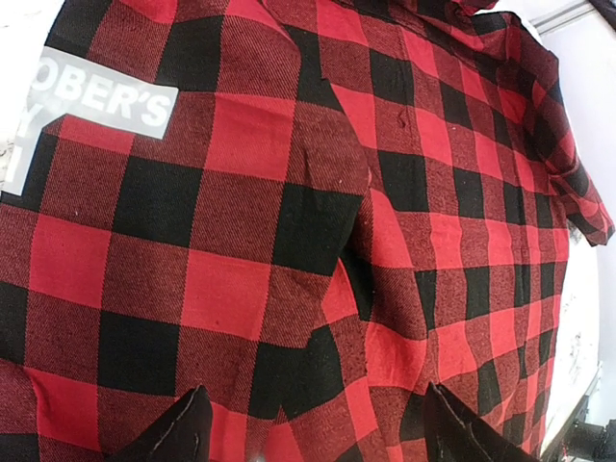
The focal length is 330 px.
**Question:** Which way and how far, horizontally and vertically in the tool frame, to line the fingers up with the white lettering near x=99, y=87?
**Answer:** 109 millimeters to the left / 103 millimeters up

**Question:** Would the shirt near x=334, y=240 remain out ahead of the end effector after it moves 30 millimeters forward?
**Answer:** Yes

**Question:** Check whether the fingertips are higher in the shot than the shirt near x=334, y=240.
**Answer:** No

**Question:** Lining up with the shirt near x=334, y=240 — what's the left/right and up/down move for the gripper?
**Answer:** 7 millimeters to the right / 29 millimeters up

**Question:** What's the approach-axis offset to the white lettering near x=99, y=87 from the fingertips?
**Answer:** 84 millimeters

